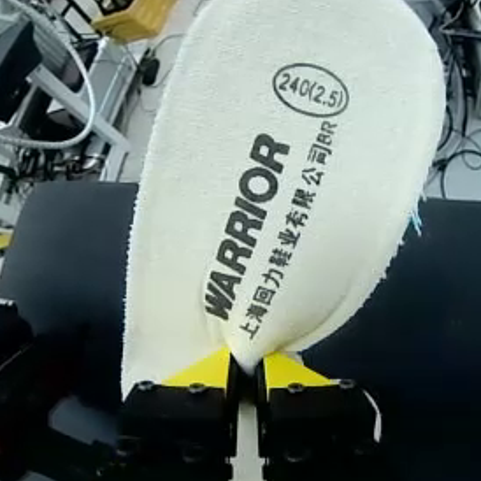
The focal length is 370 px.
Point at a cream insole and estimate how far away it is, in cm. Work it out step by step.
Location: (290, 172)
Edge pixels: (144, 156), (404, 230)
Span in pixels = sqrt((404 - 144)^2 + (230 - 156)^2) = 270 px
Actual span: about 7.1 cm
Distance = focal length * actual span / span in pixels = 370 * 7.1 / 270 = 9.7 cm
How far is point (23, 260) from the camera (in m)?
0.469
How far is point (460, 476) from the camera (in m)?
0.196
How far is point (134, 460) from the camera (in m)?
0.062
